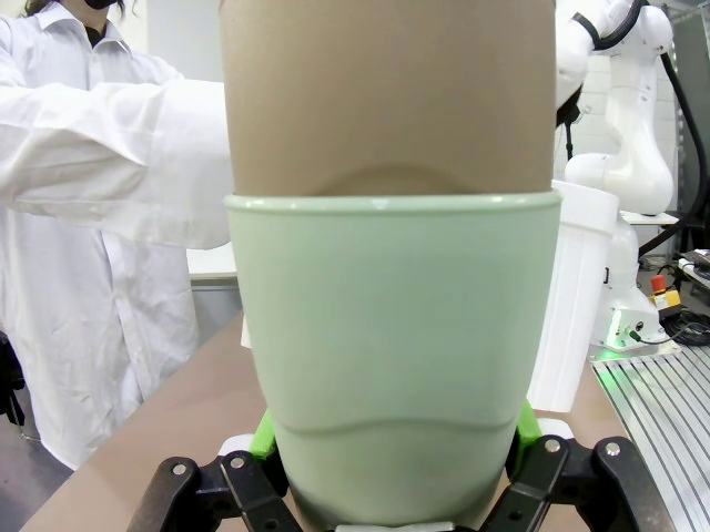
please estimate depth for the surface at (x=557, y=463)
About 3.3 in from the camera.
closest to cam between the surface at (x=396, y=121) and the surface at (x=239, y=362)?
The surface at (x=396, y=121).
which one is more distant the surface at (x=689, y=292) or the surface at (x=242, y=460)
The farther one is the surface at (x=689, y=292).
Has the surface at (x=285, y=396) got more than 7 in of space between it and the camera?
no
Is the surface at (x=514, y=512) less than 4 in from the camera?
yes
